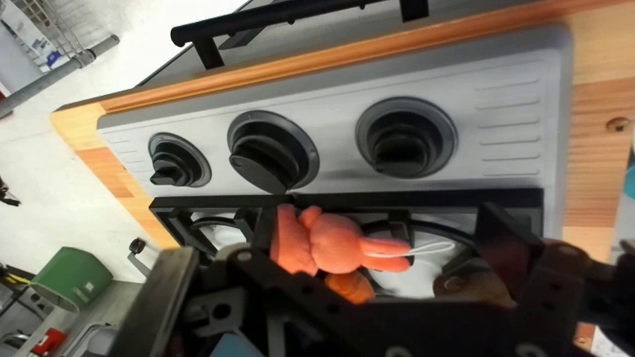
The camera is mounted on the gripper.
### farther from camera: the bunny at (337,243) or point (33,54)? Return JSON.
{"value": "point (33,54)"}

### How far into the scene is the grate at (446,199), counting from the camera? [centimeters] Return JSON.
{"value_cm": 19.5}

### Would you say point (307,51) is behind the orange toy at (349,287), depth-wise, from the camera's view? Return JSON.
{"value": false}

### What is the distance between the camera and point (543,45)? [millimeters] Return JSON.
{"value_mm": 137}

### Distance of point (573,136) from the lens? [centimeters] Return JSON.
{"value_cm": 16.7}

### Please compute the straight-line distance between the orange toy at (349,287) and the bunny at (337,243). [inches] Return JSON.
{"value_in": 2.0}

